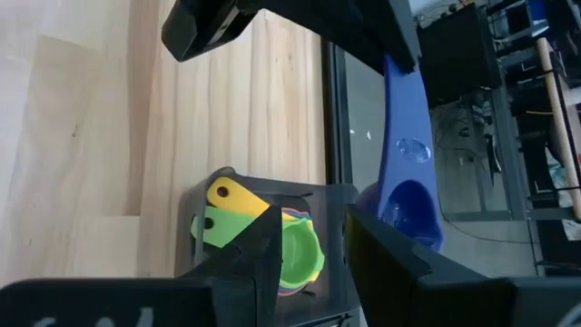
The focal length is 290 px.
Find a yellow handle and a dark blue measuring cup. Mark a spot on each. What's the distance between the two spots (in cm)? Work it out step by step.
Yellow handle: at (231, 196), depth ≈ 26.3 cm
Dark blue measuring cup: at (400, 198), depth ≈ 12.3 cm
Offset in the image plane ≈ 9.9 cm
Depth offset = 26.3 - 12.3 = 14.0 cm
Total distance = sqrt(offset in the image plane^2 + depth offset^2) = sqrt(9.9^2 + 14.0^2) = 17.1 cm
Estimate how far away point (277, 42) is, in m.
0.420
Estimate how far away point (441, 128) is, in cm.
253.6
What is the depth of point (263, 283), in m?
0.065
